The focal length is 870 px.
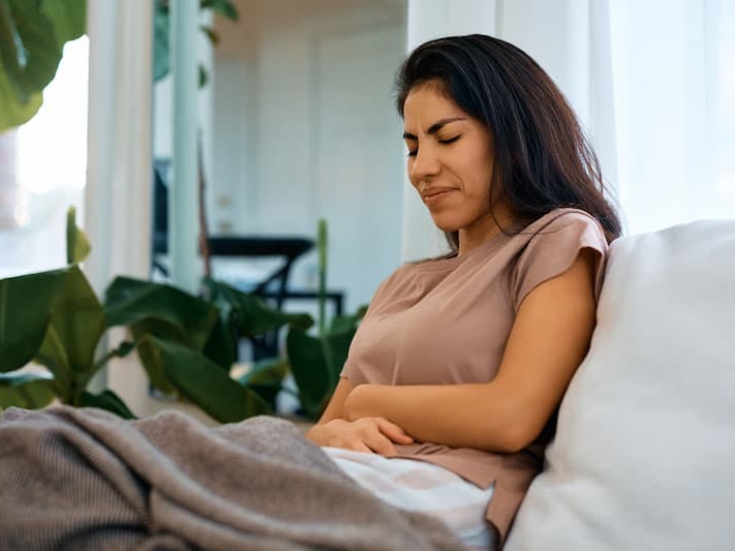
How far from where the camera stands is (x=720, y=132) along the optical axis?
124 centimetres

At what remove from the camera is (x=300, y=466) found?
78 centimetres

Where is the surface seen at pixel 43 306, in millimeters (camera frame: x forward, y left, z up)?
(1704, 631, -60)

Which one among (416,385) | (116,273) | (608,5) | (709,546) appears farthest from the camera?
(116,273)

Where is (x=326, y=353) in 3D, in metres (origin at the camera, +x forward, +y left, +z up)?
(1.98, 0.09, -0.18)

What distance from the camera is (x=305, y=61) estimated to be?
14.3 ft

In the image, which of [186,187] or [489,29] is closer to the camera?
[489,29]

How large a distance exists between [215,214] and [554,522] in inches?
194

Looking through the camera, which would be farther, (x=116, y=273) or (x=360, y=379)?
(x=116, y=273)

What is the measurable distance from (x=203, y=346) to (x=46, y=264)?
2.06 meters

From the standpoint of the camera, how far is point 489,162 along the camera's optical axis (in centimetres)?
116

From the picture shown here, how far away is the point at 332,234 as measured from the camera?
4.00m

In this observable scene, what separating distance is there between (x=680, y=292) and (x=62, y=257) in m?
3.26

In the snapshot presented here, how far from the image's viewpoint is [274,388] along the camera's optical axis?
2.18 m

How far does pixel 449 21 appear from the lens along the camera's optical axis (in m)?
1.53

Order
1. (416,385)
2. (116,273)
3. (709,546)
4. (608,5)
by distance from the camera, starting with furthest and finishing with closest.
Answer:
(116,273) → (608,5) → (416,385) → (709,546)

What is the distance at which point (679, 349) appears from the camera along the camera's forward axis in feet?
2.79

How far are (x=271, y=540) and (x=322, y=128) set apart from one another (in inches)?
145

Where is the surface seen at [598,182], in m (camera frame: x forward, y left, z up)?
(1.28, -0.34, 0.14)

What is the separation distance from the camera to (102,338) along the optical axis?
7.19 ft

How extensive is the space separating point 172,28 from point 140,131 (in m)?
0.34

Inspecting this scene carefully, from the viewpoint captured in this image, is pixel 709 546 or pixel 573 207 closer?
pixel 709 546

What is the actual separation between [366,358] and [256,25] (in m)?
3.98
